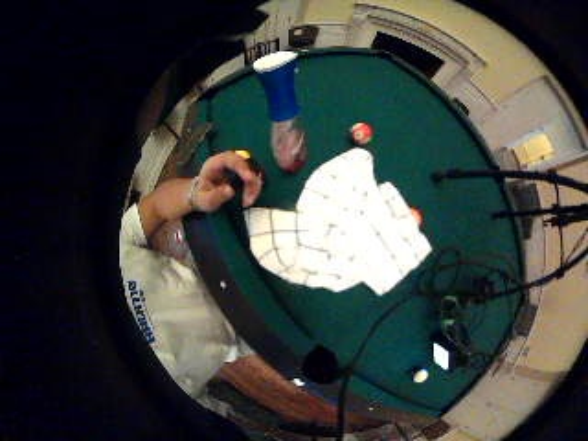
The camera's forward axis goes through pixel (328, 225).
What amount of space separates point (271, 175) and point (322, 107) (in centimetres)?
30.3

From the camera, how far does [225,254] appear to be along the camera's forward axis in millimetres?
250

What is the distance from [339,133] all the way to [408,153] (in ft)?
0.74

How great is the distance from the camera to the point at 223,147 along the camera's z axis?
324 mm

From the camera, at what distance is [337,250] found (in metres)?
0.27

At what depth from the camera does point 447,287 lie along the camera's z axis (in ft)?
1.03

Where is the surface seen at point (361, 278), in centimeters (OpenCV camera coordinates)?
(6.3, 10.5, 26.4)

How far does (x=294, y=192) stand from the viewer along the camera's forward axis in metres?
0.32

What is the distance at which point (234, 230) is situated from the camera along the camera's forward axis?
0.27m

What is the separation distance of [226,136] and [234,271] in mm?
418

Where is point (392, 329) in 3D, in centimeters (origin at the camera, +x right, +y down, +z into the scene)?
(16.8, 27.9, 29.3)

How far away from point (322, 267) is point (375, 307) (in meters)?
0.17

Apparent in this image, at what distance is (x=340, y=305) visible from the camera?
0.29m

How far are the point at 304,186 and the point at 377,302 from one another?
0.33 metres

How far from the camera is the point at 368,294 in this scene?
0.30m

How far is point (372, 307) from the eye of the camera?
0.972 ft

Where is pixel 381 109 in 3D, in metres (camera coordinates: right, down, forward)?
(0.194, -0.437, 0.398)

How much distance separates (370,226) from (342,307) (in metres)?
0.20
